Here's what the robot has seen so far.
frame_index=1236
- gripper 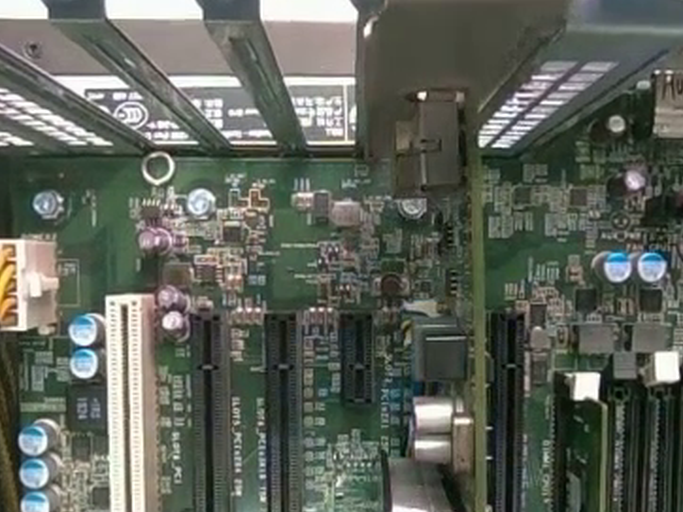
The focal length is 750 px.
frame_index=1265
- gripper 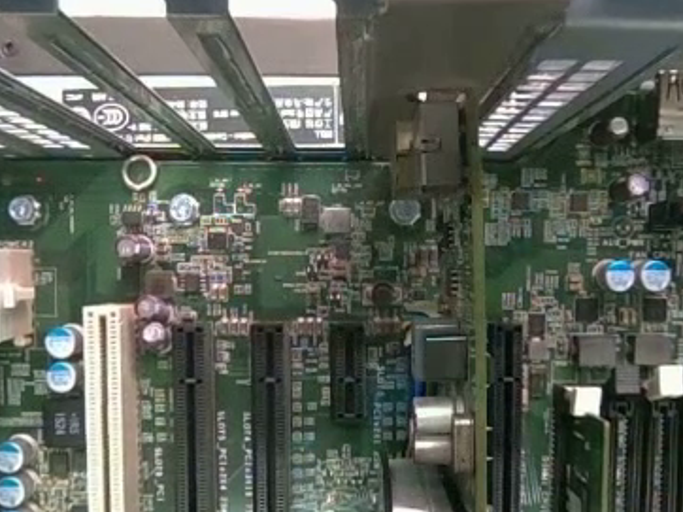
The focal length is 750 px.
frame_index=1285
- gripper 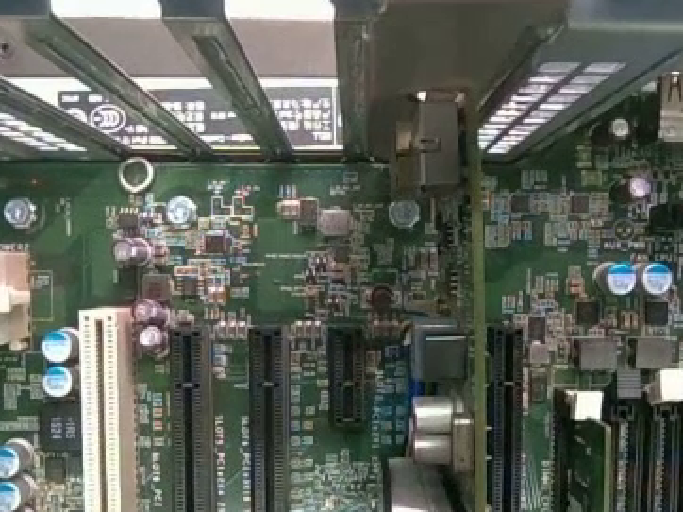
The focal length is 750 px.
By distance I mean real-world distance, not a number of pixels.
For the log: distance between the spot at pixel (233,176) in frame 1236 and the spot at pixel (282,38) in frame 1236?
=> approx. 3.9 inches
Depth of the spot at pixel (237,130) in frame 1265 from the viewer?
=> approx. 6.7 inches
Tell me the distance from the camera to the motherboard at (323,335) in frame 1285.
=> approx. 7.7 inches
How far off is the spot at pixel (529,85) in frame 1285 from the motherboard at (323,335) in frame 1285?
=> approx. 3.9 inches
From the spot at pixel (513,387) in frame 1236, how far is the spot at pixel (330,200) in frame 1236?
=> approx. 2.8 inches
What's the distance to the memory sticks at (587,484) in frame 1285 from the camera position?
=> approx. 6.8 inches
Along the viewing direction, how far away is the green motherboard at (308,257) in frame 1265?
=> approx. 7.8 inches
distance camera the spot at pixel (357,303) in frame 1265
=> approx. 7.8 inches
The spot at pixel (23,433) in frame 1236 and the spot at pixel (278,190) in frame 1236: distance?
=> approx. 3.7 inches
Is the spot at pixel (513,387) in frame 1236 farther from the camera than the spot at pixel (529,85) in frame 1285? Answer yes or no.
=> yes
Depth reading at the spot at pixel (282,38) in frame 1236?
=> approx. 4.5 inches
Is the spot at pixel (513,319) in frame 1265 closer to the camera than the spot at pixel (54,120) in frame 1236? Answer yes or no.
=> no
